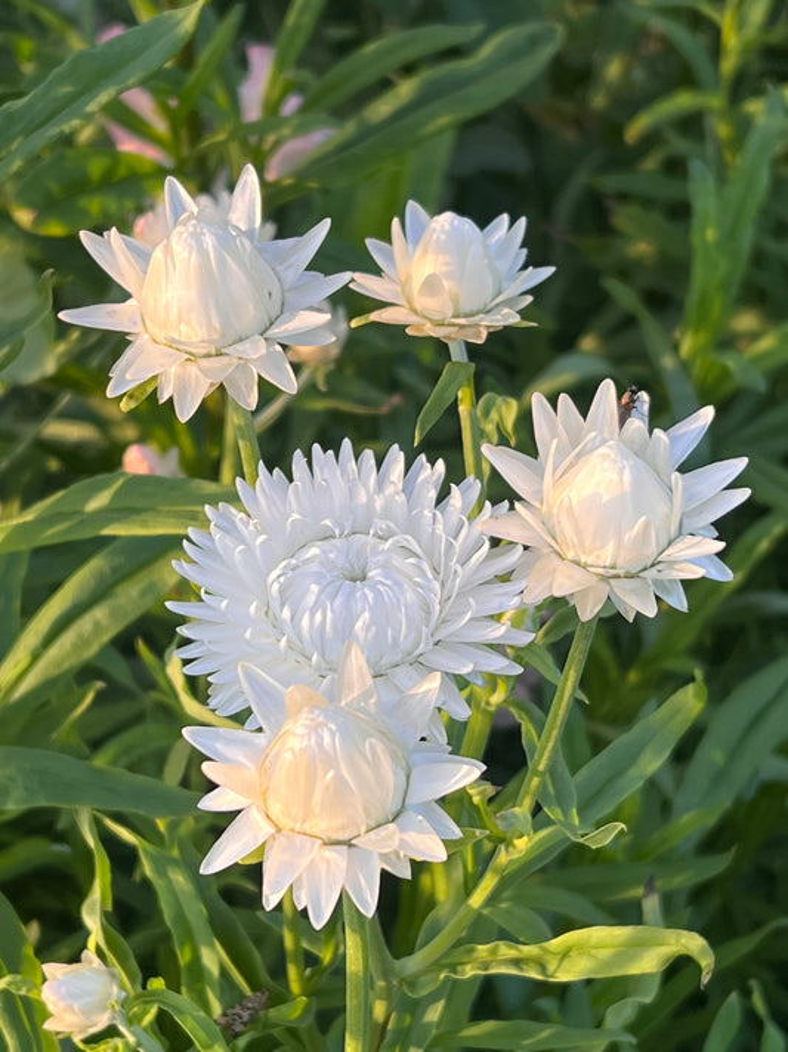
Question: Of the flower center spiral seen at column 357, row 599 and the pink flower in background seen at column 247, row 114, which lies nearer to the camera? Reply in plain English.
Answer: The flower center spiral, I think.

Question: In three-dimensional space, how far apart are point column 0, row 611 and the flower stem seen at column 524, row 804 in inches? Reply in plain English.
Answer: roughly 4.8 inches

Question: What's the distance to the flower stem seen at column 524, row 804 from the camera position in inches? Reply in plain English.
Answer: Roughly 11.9 inches from the viewpoint.

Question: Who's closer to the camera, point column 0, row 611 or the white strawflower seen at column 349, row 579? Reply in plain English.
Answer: The white strawflower seen at column 349, row 579 sits closer.

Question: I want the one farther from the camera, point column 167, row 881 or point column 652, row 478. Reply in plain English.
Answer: Point column 167, row 881 is farther.

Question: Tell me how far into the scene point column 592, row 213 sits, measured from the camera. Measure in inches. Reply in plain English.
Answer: 24.9 inches, roughly.

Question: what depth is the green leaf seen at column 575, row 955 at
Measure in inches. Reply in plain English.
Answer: 12.2 inches from the camera.

